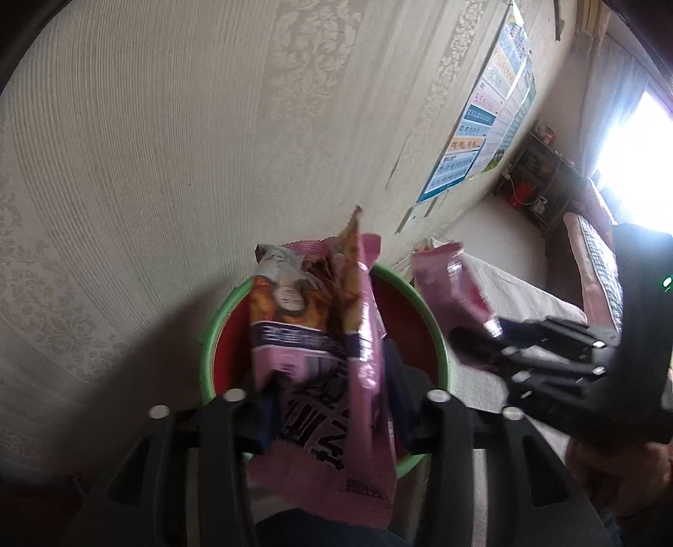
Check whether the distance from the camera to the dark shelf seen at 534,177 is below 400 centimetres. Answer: Yes.
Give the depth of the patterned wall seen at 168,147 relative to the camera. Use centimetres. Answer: Estimated at 12.5 centimetres.
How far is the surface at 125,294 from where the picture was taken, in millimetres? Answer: 170 millimetres.
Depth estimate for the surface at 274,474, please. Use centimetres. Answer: I'd estimate 7.9 centimetres.
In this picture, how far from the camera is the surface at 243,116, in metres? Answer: 0.150 metres or so.
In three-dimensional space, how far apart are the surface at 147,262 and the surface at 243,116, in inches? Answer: approx 5.5 inches
